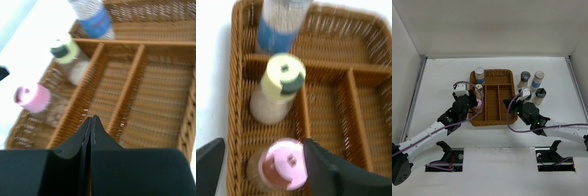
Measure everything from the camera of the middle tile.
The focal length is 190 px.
What's the along-axis gap between the gripper tips and the blue-labelled jar seen at 278,29? A rough figure will do. Tell me briefly.
Approx. 17cm.

Is the pink-capped jar seen at 283,165 inside 8cm of the manipulator's finger tips? (Y/N)
Y

Distance the end effector must still advance to come level with the yellow-capped jar seen at 283,79? A rough figure will do. Tell me briefly.
Estimated 9cm.

What is the lateral distance, with direction, from the gripper tips to the yellow-capped jar seen at 283,79? A rough figure will do. Tell me briefly.
About 2cm right.

